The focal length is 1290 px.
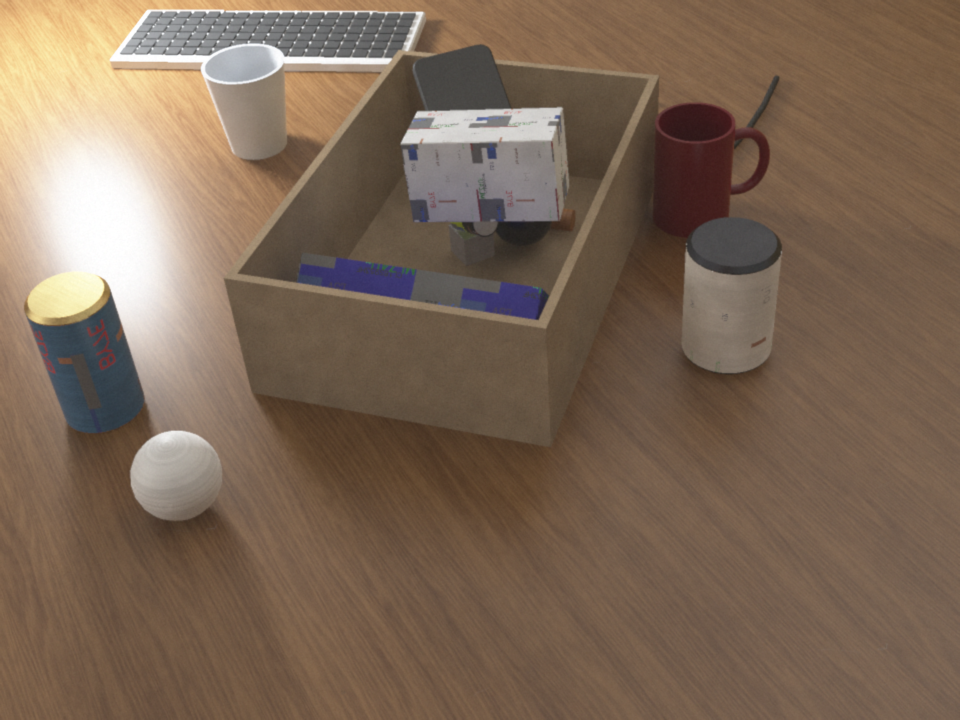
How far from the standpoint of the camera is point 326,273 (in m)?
1.051

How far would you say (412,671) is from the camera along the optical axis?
854 mm

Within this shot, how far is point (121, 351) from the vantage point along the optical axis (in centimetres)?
102.0

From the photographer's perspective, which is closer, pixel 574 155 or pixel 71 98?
pixel 574 155

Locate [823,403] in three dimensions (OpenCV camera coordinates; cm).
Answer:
(27.3, 3.5, 102.2)

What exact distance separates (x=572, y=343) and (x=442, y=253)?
230 millimetres

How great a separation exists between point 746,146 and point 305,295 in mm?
551

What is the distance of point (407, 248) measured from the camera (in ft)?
3.982

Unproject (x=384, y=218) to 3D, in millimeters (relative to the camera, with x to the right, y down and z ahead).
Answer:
(-93, -138, 1254)

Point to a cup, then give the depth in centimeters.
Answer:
[249, 101], 130.4 centimeters

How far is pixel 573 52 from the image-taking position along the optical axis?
1492 millimetres

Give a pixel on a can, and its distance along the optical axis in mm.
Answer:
(730, 294), 997 mm

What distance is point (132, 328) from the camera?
3.785 feet

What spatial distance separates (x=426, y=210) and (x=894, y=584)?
1.579 ft

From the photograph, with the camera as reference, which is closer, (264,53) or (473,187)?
(473,187)

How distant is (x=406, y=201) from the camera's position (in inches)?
50.16

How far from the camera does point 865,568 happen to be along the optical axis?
2.934 ft

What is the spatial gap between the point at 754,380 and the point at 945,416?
149mm

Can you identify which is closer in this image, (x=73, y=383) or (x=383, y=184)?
(x=73, y=383)
